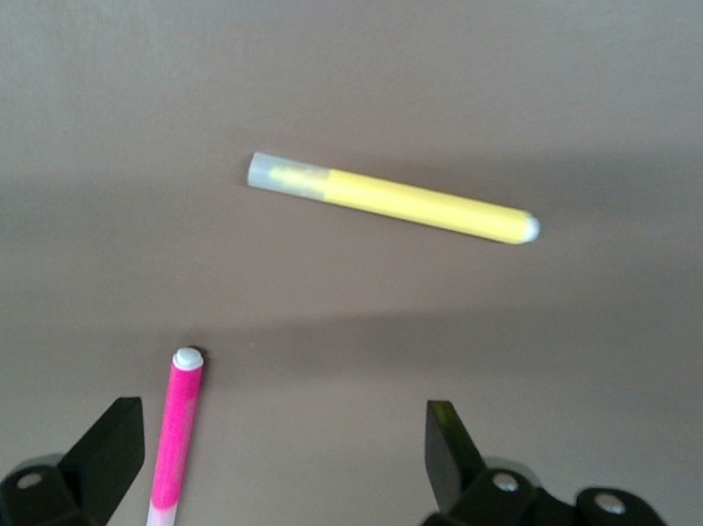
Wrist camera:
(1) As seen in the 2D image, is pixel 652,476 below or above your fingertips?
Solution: below
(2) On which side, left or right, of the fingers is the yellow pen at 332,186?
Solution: right
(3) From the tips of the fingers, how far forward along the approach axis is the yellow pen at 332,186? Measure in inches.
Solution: 2.5
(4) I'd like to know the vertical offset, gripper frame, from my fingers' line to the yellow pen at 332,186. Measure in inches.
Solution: up: 2.9
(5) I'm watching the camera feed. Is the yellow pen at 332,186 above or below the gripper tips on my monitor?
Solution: above
